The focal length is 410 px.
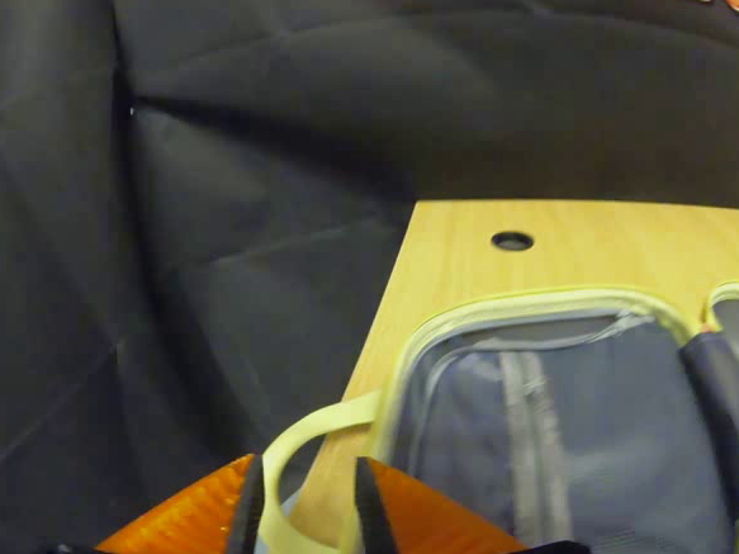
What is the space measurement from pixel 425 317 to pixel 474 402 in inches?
5.75

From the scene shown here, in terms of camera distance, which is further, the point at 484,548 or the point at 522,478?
the point at 522,478

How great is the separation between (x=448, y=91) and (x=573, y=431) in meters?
0.49

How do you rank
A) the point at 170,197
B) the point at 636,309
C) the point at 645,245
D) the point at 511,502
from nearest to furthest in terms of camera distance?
the point at 511,502, the point at 636,309, the point at 645,245, the point at 170,197

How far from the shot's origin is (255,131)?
599 millimetres

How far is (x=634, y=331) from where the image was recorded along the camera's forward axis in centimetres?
27.7

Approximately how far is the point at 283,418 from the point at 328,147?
0.70 meters

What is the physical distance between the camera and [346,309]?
771 mm

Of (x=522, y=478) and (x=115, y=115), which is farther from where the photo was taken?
(x=115, y=115)

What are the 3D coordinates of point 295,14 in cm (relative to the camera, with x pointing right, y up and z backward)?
(-8.6, 42.4, -45.6)

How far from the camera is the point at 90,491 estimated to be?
21.23 inches

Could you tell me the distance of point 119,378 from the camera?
638 mm

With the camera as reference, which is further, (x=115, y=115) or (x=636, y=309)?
(x=115, y=115)

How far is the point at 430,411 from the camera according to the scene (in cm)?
26.6

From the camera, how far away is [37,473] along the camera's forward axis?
43.8 centimetres

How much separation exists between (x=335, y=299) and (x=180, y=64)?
1.824 ft

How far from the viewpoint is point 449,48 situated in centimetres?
46.3

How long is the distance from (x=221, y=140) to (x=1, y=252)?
0.42 meters

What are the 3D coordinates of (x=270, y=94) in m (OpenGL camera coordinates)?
(-0.141, 0.320, -0.550)

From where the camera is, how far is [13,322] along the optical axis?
438 millimetres

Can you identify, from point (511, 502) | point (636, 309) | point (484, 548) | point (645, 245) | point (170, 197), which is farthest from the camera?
point (170, 197)

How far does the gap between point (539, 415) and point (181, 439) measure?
832 millimetres

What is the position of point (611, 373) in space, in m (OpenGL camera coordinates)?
(0.185, -0.078, -0.258)
